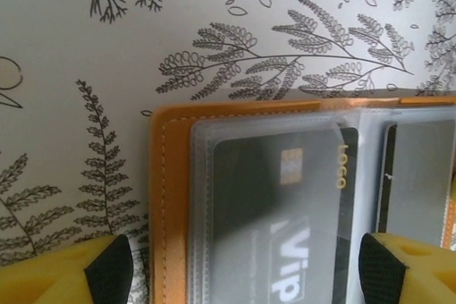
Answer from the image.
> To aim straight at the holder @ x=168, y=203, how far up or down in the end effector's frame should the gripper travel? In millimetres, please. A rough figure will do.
12 millimeters up.
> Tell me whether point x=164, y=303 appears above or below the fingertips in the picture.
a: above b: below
b
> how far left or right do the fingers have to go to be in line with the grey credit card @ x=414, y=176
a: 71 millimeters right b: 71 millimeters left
a
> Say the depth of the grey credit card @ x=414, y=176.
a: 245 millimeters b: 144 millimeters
b
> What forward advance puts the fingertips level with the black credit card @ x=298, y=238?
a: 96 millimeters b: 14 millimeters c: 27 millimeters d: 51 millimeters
b
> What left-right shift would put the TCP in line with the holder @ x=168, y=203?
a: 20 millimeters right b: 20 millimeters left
b
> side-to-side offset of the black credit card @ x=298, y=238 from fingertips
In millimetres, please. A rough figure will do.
17 millimeters right.
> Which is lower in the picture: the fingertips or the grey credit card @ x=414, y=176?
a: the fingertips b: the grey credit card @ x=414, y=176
a
